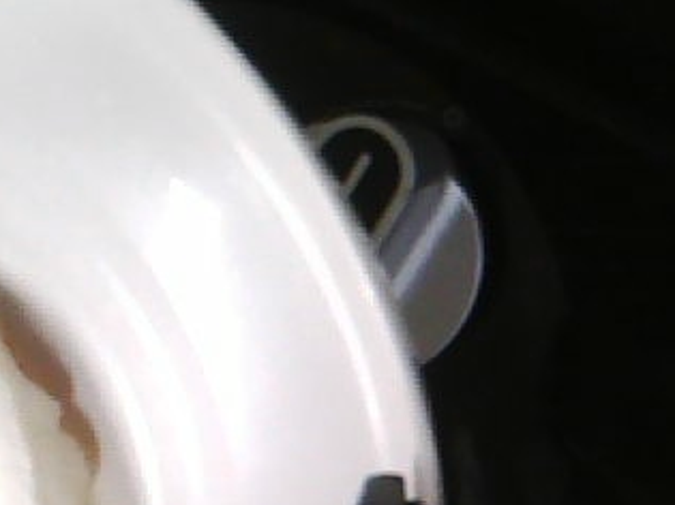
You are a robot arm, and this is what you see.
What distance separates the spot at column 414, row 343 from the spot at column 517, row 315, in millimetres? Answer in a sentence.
The direct distance between the spot at column 414, row 343 and the spot at column 517, row 315 works out to 22 mm.
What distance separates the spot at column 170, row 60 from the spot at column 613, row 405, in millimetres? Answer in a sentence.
The direct distance between the spot at column 170, row 60 and the spot at column 613, row 405 works out to 89 mm.
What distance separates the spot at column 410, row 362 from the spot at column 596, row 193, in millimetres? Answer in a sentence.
The direct distance between the spot at column 410, row 362 and the spot at column 596, row 193 works out to 61 mm.
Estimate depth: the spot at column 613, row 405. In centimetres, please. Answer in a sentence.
The spot at column 613, row 405 has a depth from the camera of 16.9 cm.
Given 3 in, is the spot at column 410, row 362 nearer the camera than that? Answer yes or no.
no
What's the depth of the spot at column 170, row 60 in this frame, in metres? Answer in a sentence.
The camera sees the spot at column 170, row 60 at a depth of 0.133 m.
